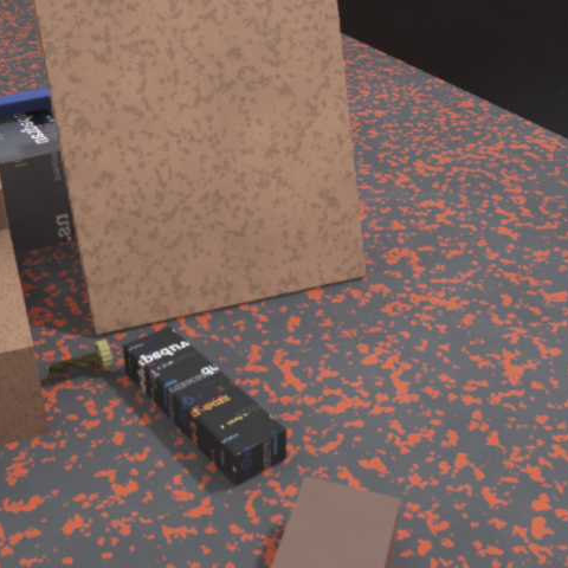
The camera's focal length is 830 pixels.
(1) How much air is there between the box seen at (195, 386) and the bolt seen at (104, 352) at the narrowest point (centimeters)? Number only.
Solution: 0.4
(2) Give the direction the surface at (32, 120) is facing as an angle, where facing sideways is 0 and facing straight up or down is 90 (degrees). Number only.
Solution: 90
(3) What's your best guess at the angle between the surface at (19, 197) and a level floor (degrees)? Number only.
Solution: 90
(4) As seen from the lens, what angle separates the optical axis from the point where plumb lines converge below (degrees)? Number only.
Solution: 57
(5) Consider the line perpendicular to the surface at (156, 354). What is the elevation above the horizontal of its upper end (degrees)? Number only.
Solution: 90
